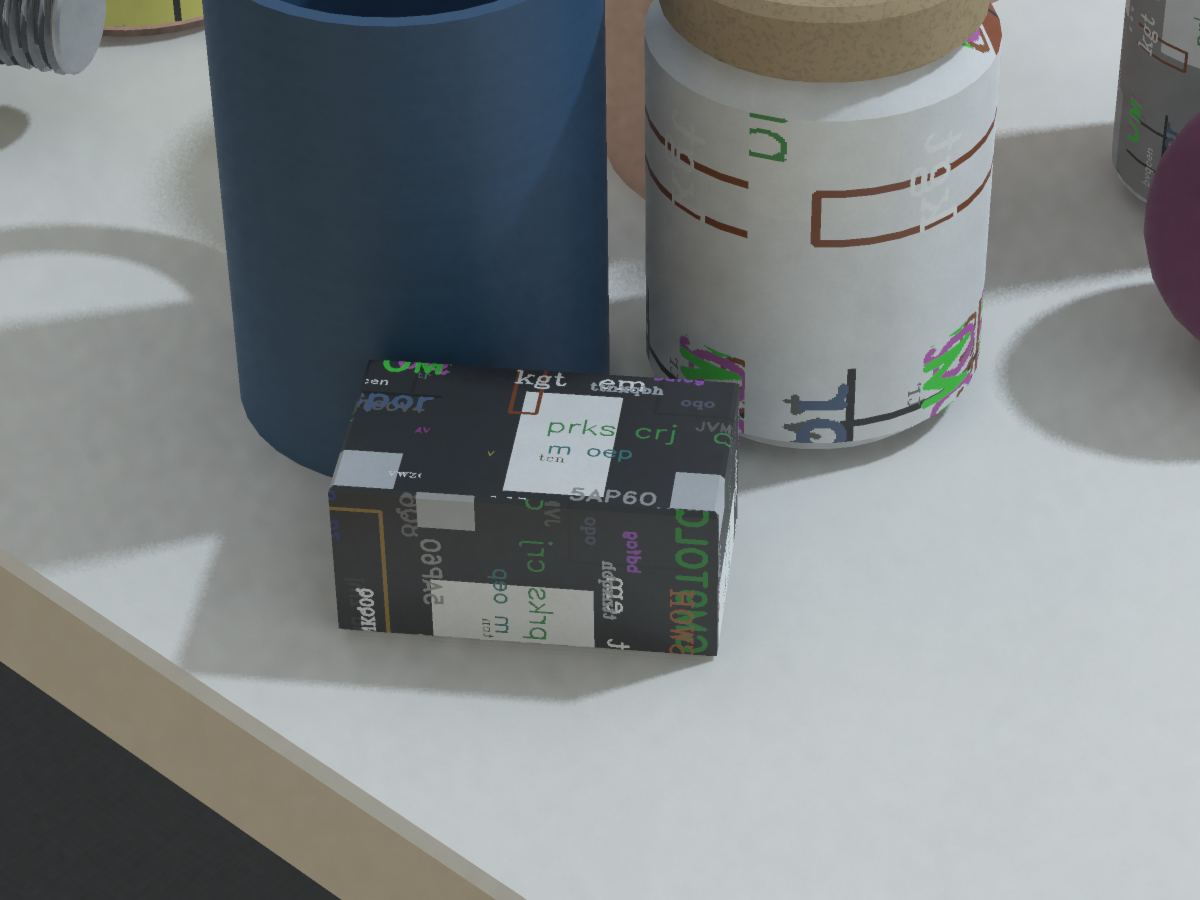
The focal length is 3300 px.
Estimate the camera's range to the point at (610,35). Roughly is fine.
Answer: 68 centimeters
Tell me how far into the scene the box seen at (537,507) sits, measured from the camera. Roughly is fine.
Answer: 56 centimeters
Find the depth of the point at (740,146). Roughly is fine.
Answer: 58 centimeters
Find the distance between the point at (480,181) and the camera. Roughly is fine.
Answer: 58 centimeters
